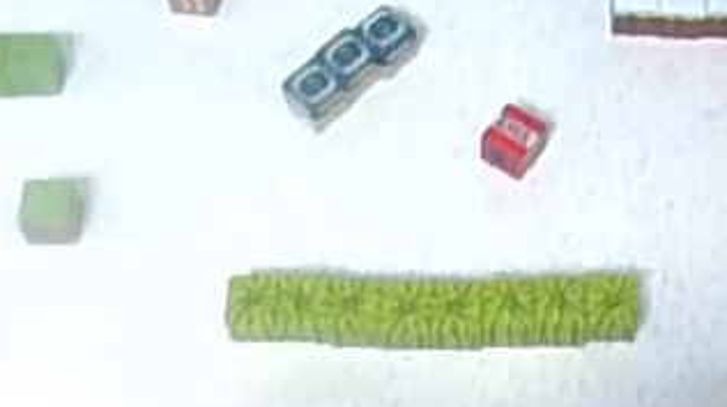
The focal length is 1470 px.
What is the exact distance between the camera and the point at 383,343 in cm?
58.6

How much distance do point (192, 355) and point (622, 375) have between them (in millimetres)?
176

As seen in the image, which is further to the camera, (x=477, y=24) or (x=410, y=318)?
(x=477, y=24)

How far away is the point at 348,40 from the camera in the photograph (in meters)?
0.65

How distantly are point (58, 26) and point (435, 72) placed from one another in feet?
0.58

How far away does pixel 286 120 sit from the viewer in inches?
25.82

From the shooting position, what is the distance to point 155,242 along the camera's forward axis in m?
0.64

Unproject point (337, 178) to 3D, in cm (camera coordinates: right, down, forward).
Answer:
(-1.1, -1.1, 64.5)

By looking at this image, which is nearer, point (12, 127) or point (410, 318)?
point (410, 318)

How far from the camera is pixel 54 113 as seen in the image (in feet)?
2.19

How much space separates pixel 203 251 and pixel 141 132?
0.07 meters

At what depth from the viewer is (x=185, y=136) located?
2.153 ft

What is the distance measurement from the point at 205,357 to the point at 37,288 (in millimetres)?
80

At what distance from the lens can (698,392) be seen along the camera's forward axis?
58.1 centimetres

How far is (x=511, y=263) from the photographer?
62.1cm

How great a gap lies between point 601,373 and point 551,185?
0.09 m

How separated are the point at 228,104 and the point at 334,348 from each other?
12.8 cm

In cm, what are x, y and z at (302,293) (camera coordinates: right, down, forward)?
(-2.4, 3.5, 58.8)

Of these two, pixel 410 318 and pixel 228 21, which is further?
pixel 228 21

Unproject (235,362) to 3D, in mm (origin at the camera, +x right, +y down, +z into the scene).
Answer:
(-52, 64, 610)

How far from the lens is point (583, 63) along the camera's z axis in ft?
2.17
